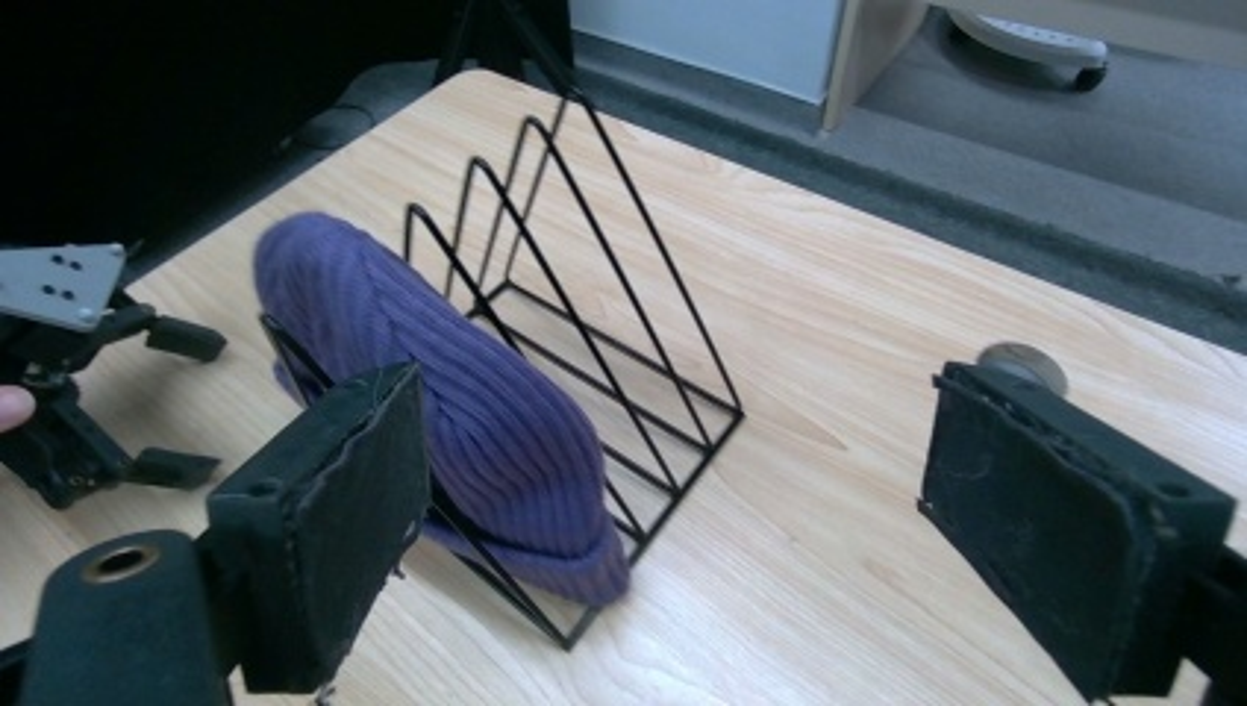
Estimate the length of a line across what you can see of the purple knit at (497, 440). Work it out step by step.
Real span ≈ 20.2 cm
Edges: (291, 218), (627, 580)
Span in the image = √((627 − 291)² + (580 − 218)²) = 494 px
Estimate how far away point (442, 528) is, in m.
0.284
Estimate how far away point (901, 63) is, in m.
1.649
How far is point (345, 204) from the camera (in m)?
0.514
